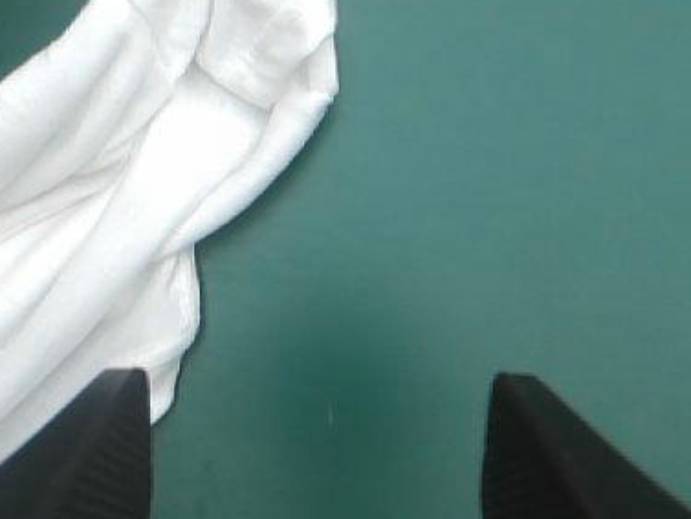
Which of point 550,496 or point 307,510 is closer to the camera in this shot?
point 550,496

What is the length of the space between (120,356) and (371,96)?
5.28 inches

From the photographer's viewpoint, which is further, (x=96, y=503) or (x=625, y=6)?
(x=625, y=6)

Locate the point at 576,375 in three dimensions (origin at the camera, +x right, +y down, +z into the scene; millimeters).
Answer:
(83, 41, 334)

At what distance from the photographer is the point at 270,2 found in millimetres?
308

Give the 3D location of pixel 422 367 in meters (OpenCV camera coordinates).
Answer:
(0.028, 0.039, 0.334)

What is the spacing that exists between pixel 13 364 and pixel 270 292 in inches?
3.68

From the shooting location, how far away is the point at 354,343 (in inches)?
13.15

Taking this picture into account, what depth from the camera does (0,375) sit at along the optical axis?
31.6 cm

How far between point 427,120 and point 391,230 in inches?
1.74

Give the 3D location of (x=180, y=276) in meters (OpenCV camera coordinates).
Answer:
(-0.059, 0.006, 0.323)

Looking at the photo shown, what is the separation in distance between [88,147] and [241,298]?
0.253ft

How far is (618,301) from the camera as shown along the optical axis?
33.7 centimetres

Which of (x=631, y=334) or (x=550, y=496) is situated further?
(x=631, y=334)

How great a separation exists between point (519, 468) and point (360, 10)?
0.874 ft

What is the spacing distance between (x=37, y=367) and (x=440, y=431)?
14.5cm

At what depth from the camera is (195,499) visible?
32.8 centimetres

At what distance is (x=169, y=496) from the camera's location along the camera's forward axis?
1.076 ft

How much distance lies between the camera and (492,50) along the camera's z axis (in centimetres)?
34.4

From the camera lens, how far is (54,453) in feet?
0.31

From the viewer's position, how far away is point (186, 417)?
0.33m
